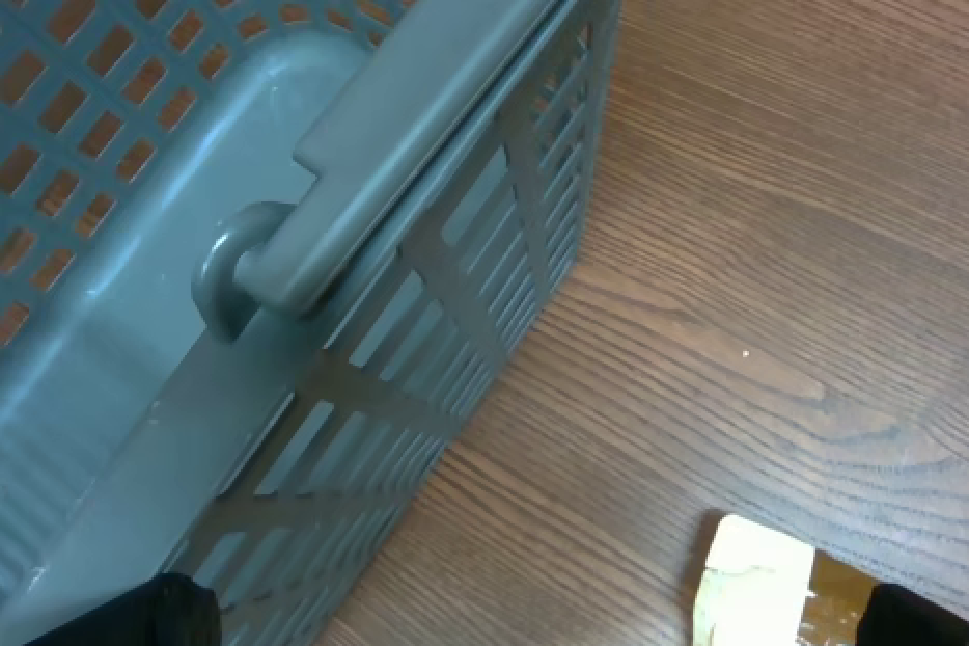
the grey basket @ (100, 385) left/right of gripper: left
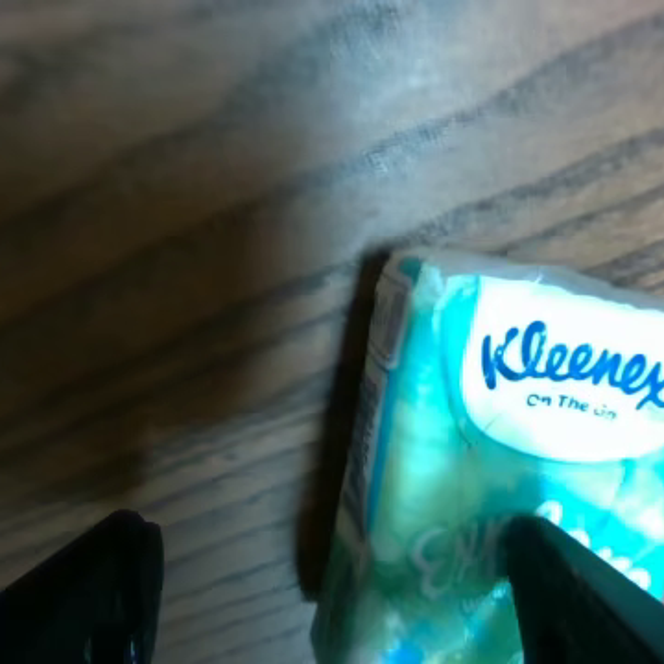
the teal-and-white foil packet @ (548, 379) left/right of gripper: right
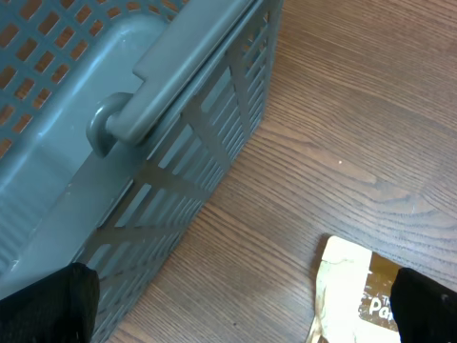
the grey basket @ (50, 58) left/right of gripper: left
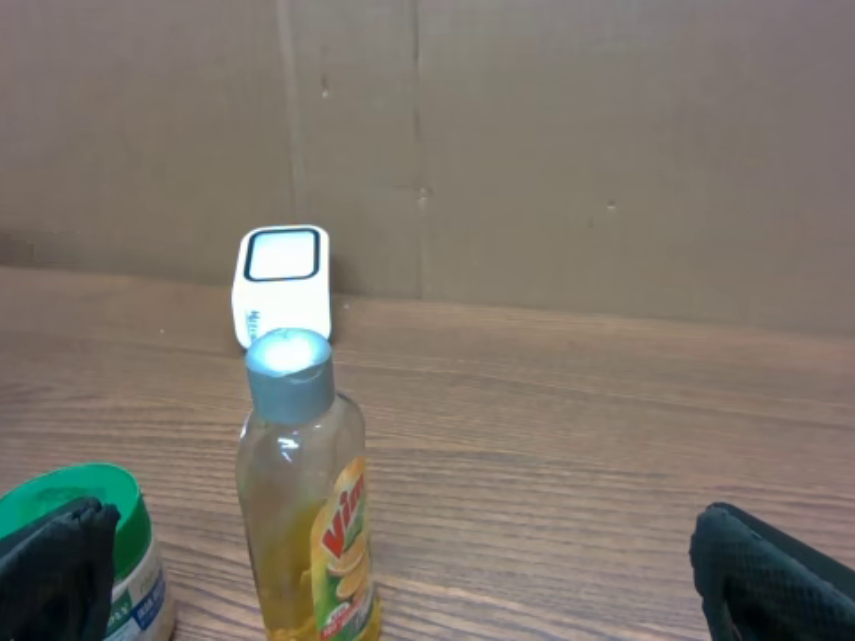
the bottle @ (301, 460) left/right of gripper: left
